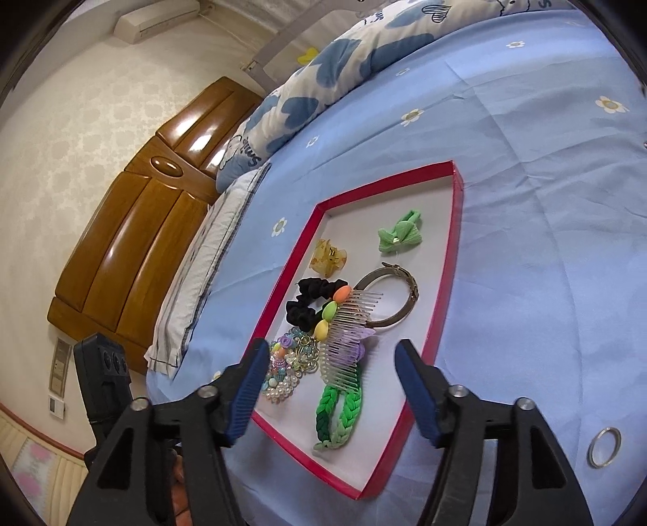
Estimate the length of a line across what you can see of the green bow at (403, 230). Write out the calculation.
Actual size ≈ 3.8 cm
Endpoints: (379, 238), (418, 226)
Size in the image = √((418 − 379)² + (238 − 226)²) = 41 px
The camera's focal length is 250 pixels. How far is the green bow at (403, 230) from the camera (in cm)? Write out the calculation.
Depth = focal length × actual size ÷ size in the image = 250 × 3.8 ÷ 41 = 23.2 cm
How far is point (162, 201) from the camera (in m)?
0.903
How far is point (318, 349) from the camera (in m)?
0.237
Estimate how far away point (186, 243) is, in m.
0.959
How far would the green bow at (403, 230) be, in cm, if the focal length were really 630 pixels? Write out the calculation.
Depth = focal length × actual size ÷ size in the image = 630 × 3.8 ÷ 41 = 58.4 cm
